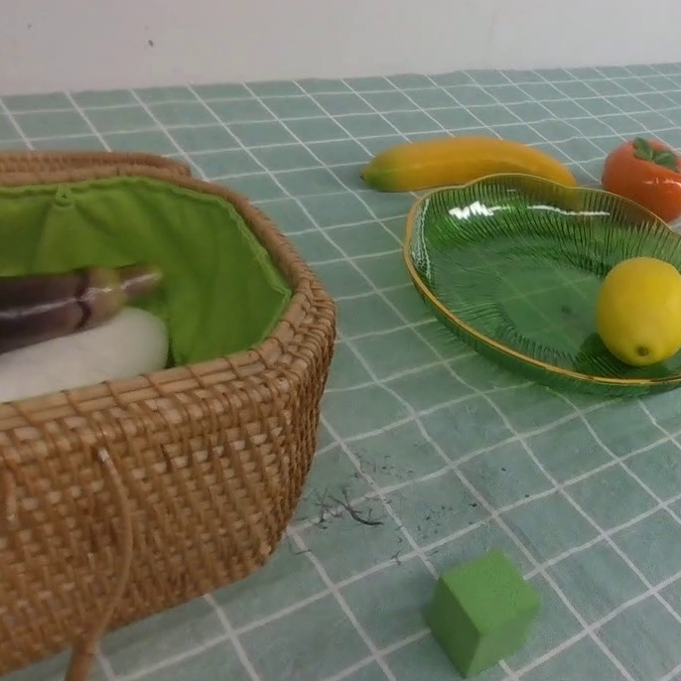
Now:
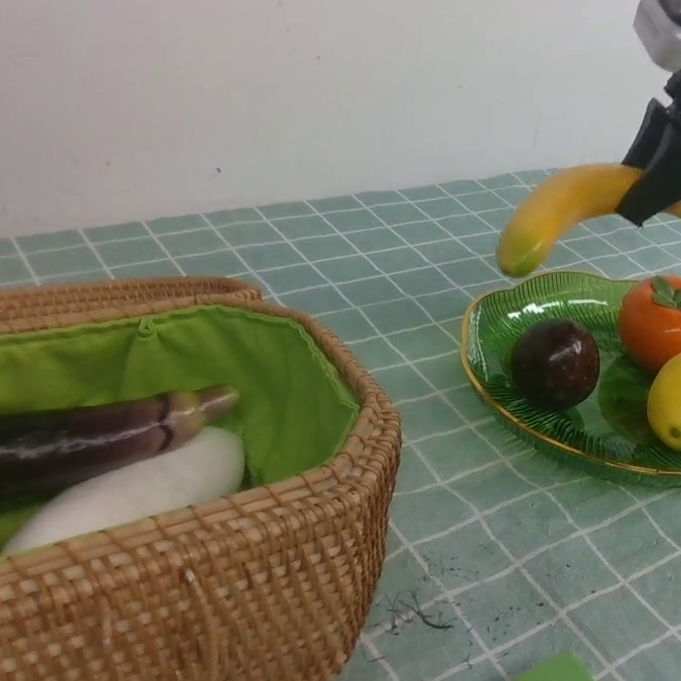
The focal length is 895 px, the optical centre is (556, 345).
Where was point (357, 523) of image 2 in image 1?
[285, 412]
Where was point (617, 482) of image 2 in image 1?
[556, 389]
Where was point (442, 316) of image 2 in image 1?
[385, 213]
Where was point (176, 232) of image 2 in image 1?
[103, 107]
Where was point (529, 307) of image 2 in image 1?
[478, 209]
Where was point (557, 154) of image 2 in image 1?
[513, 54]
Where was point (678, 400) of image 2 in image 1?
[624, 312]
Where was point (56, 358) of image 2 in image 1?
out of view
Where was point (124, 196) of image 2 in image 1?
[46, 63]
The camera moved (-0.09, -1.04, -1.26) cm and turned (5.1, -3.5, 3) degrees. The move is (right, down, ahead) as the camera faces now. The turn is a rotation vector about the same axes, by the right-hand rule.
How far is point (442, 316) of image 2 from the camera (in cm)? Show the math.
Same point in image 1: (385, 213)
Lens distortion: small
Without the rotation = (385, 213) rotated by (-5.1, 3.5, -3) degrees = (438, 302)
Parallax in y = 302 - 316 = -14 px
Pixels from centre = 302 - 345 = -43 px
Depth = (focal length · move down - pixels from centre · move ahead) / parallax = (895 · (-1.04) - (-43) · (-1.26)) / (-14) = (-930.8 - 54.18) / (-14) = -984.98 / (-14) = 70.4 cm
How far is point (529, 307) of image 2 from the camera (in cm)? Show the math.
Same point in image 1: (478, 209)
Lens distortion: small
Without the rotation = (478, 209) rotated by (-5.1, 3.5, -3) degrees = (529, 293)
Parallax in y = 293 - 307 = -14 px
Pixels from centre = 293 - 345 = -52 px
Depth = (focal length · move down - pixels from centre · move ahead) / parallax = (895 · (-1.04) - (-52) · (-1.26)) / (-14) = (-930.8 - 65.52) / (-14) = -996.32 / (-14) = 71.2 cm
